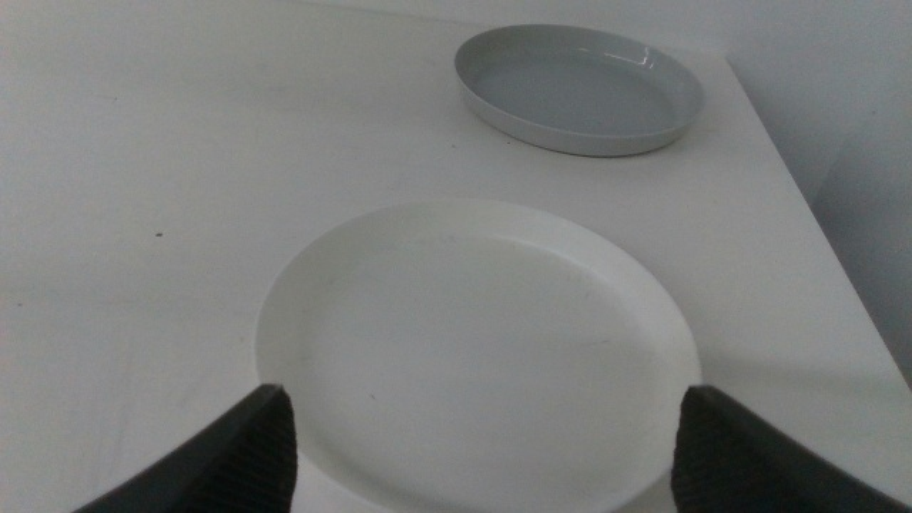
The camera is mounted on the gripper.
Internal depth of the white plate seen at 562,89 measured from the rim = 19 millimeters
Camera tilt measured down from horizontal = 39 degrees
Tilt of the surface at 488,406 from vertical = 89 degrees
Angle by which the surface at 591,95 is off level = 0 degrees
